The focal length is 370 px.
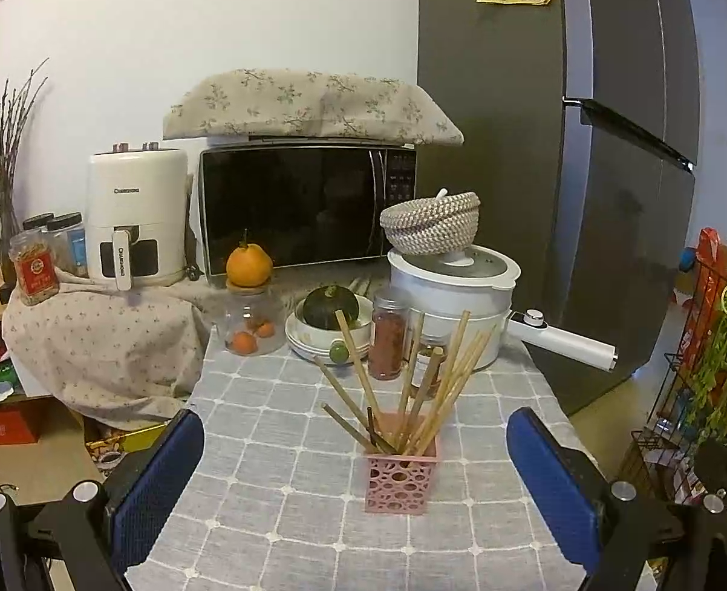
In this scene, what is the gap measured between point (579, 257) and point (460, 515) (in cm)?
53.7

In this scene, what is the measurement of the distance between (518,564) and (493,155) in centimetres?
81.1

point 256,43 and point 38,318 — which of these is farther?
point 256,43

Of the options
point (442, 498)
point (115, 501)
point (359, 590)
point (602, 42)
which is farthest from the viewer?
point (602, 42)

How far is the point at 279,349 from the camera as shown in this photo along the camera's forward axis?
0.685 meters

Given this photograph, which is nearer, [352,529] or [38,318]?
[352,529]

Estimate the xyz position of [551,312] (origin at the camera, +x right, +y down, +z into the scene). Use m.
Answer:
(0.397, 0.033, 0.715)

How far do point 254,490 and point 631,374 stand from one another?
1.381 m

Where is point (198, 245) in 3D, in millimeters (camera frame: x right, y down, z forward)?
(-344, -107, 723)

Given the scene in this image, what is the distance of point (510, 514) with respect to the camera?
14.22 inches

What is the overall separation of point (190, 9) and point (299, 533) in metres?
1.155

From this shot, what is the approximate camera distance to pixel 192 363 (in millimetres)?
713

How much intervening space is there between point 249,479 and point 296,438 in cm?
9.5

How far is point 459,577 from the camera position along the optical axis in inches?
11.33

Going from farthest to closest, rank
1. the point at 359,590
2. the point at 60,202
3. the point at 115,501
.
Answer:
the point at 60,202 → the point at 359,590 → the point at 115,501

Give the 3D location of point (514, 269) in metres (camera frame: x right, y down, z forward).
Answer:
(0.262, -0.047, 0.612)

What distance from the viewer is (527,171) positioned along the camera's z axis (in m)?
0.718

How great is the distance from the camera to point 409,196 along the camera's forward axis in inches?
31.61

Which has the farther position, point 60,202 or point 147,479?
point 60,202

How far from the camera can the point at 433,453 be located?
35.3cm

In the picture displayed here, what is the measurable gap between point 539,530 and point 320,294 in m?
0.512

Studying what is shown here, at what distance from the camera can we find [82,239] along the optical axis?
65.4 cm

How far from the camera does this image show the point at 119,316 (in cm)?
63.4
